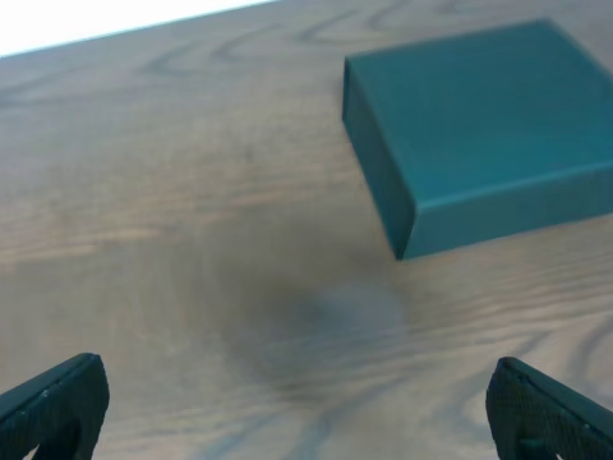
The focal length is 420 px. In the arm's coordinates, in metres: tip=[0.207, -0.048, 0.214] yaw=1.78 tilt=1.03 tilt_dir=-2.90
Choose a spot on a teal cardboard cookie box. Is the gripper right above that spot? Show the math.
Teal cardboard cookie box: at (508, 142)
Spot straight below the gripper: (308, 455)
Gap right in the image ≈ 0.154 m
Gap up in the image ≈ 0.198 m
Image right, in the arm's axes = (cos(yaw), sin(yaw)) = (cos(1.78), sin(1.78)) = (-0.208, 0.978)
Image up, in the arm's axes = (-sin(yaw), cos(yaw)) = (-0.978, -0.208)
Move = gap right * image right + gap up * image up = 0.154 * (-0.208, 0.978) + 0.198 * (-0.978, -0.208) = (-0.226, 0.109) m
Goal = tip + move = (0.207, -0.048) + (-0.226, 0.109) = (-0.019, 0.061) m
Distance to move = sqrt((-0.226)^2 + 0.109^2) = 0.251 m
Lined up (within 0.02 m)? 0.251 >= 0.02, so no
